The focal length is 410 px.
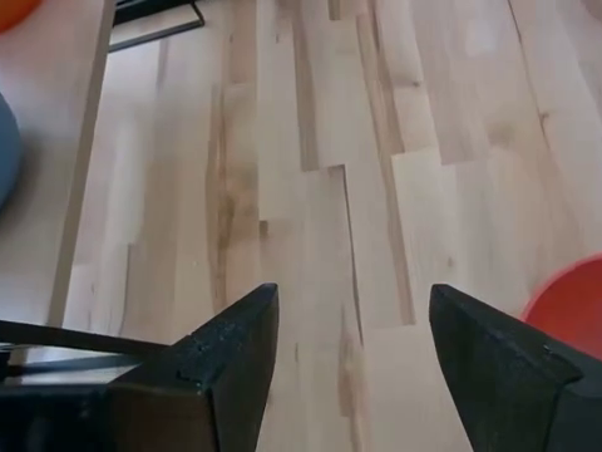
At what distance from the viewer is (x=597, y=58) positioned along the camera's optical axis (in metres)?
0.35

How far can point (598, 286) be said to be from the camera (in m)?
0.26

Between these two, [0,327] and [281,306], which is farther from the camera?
[281,306]

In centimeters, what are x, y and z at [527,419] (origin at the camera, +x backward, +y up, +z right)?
(-6.3, -3.1, 3.6)

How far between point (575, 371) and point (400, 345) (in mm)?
269

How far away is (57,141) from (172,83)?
230 mm

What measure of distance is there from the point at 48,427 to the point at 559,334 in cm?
32.3

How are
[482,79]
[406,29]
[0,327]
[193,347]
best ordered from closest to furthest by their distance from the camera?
[193,347]
[0,327]
[482,79]
[406,29]

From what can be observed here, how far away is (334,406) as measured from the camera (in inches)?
12.40

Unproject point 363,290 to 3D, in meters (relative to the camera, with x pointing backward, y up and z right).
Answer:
(-0.340, -0.054, 0.052)

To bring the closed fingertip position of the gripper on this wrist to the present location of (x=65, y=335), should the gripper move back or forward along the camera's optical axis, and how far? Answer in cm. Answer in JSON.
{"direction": "forward", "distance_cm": 13.6}

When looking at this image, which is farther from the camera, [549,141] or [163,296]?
[163,296]

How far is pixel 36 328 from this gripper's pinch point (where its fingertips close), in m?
0.20

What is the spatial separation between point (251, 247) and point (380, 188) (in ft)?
0.43

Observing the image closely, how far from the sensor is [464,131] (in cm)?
36.3

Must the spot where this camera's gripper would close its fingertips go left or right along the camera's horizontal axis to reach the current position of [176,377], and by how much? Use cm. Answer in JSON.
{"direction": "left", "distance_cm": 3.3}

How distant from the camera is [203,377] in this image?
6.1 cm

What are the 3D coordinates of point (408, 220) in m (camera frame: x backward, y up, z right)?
(-0.349, 0.005, 0.093)

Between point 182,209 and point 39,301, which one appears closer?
point 39,301

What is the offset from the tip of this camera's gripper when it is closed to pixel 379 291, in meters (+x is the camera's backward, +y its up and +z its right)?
(-0.226, -0.034, 0.051)

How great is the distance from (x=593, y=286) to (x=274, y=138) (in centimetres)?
30.3

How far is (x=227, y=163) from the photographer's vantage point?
1.399 ft

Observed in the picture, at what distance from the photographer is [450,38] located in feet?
1.32

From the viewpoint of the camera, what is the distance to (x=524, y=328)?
76 millimetres

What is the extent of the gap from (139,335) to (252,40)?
13.62 inches

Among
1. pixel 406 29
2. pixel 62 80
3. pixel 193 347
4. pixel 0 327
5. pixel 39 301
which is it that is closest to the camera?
pixel 193 347

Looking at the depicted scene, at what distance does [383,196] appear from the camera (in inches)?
14.32
